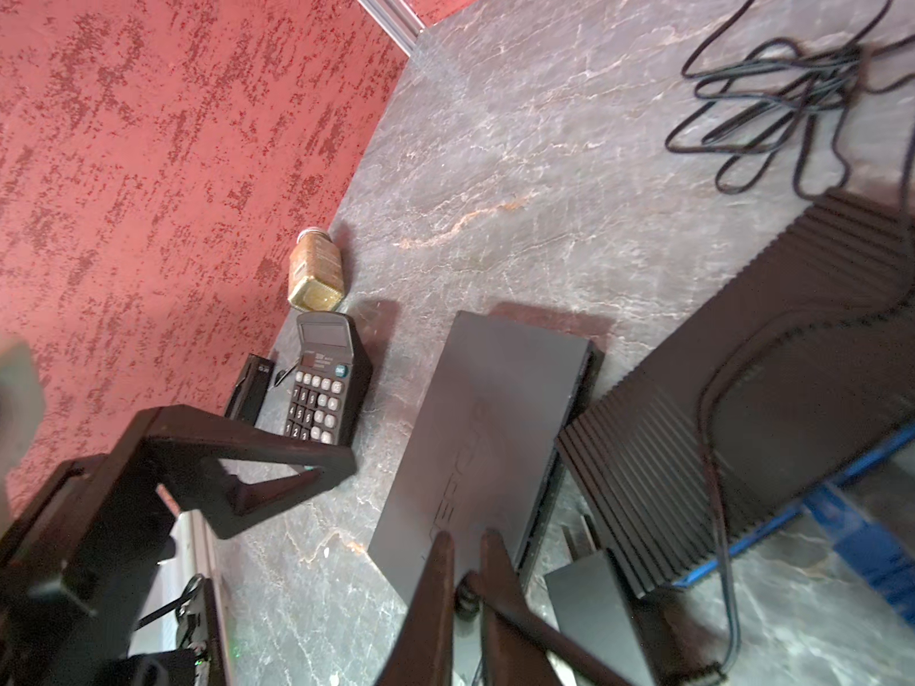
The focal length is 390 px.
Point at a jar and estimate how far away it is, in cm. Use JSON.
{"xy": [314, 258], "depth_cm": 44.7}
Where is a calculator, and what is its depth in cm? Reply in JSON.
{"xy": [333, 370], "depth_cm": 35.6}
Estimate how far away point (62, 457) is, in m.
0.52
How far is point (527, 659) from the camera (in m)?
0.06
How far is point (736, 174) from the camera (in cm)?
19.2
